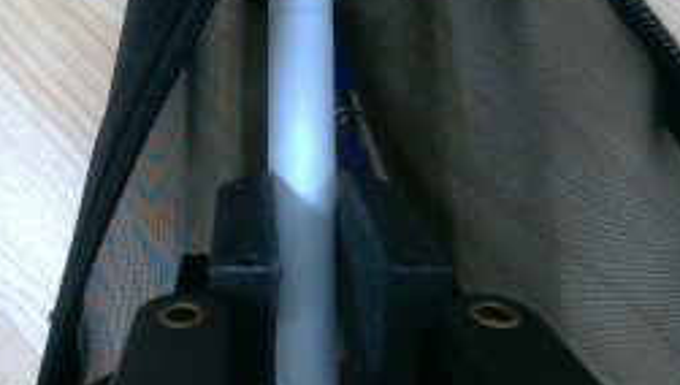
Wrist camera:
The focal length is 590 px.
Q: What's the depth of the surface at 23,107 in this frame? Tell me briefly.
A: 15.4cm.
Q: Check: the surface at 353,204 nearer than 20cm to camera? True or false?
A: True
Q: Verify: the slim white plastic pen at pixel 302,101 has smaller depth from the camera than the surface at 180,4. True or false?
A: False
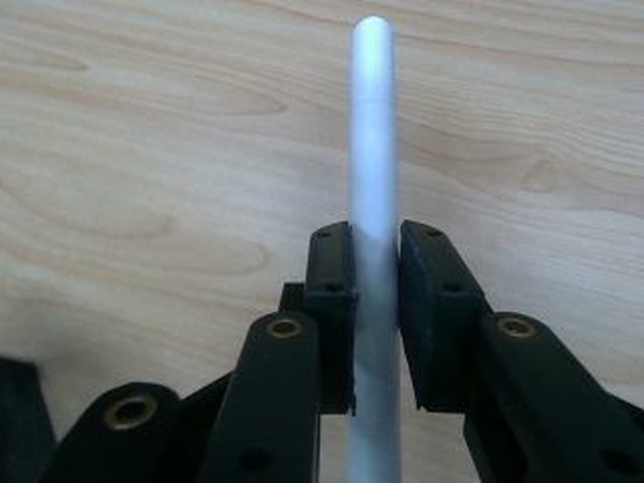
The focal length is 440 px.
Q: What's the depth of the surface at 246,115 in this frame? Tell me briefly.
A: 18.5cm.
Q: Check: the light wooden tabletop at pixel 105,149 nearer than 29cm to camera? True or false?
A: True
Q: Verify: the surface at 381,262 has smaller depth from the camera than the surface at 244,133. True or false?
A: True
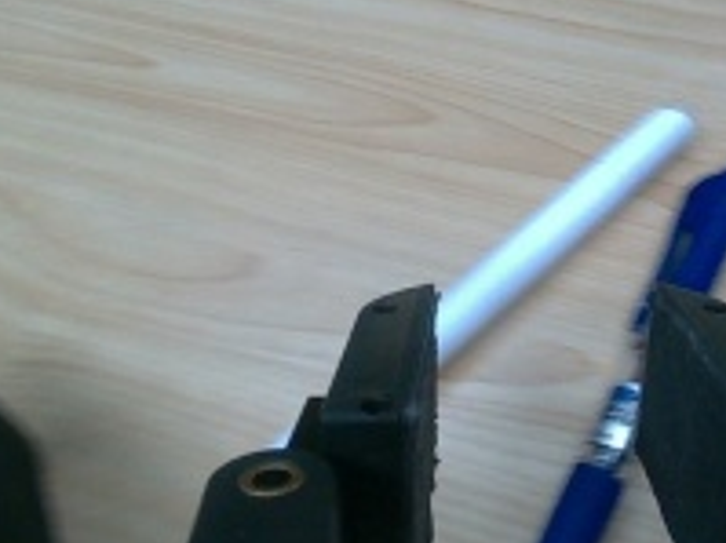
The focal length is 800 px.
Q: What's the depth of the blue pen at pixel 603,486 in this frame? Tell me briefly.
A: 15.3cm.
Q: Check: the white pen at pixel 567,220 nearer than 33cm to camera? True or false?
A: True
Q: Verify: the surface at 377,526 has smaller depth from the camera than the surface at 600,60. True or false?
A: True
